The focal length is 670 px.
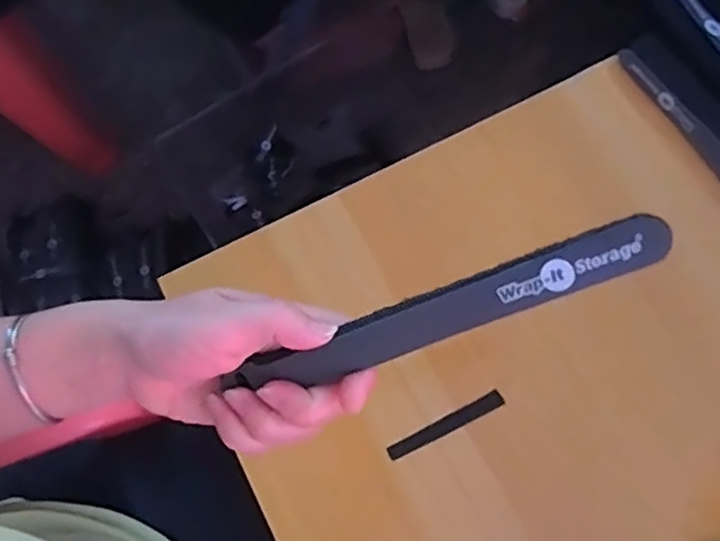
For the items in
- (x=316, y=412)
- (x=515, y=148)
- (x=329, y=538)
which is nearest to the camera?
(x=316, y=412)

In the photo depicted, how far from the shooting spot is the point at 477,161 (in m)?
0.43

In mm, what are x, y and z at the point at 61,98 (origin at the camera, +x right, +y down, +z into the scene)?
(-398, -230, 897)

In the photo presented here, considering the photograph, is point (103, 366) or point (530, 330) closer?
point (103, 366)

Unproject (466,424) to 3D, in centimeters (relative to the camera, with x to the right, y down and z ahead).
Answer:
(6.1, 8.8, 38.6)

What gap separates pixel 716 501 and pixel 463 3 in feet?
2.75

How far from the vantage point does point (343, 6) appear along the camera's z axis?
0.98 metres

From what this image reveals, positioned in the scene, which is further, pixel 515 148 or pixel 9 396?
pixel 515 148

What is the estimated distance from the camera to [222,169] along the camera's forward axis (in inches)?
37.94

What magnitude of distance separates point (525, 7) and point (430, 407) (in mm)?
834

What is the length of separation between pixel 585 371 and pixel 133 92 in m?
0.79

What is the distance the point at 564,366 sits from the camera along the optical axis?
0.40 meters

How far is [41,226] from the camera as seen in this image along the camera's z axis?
2.909 feet

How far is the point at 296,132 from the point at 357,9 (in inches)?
8.11

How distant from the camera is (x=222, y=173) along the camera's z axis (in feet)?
3.17

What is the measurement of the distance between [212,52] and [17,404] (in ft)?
2.49

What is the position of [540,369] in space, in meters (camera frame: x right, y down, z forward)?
(0.105, 0.058, 0.393)

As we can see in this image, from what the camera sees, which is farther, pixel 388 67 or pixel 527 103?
pixel 388 67

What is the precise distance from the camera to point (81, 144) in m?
0.96

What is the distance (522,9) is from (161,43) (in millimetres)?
542

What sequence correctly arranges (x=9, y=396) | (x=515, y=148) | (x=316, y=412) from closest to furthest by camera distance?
1. (x=316, y=412)
2. (x=9, y=396)
3. (x=515, y=148)

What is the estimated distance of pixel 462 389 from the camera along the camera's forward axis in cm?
39.0

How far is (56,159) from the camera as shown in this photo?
0.99 m
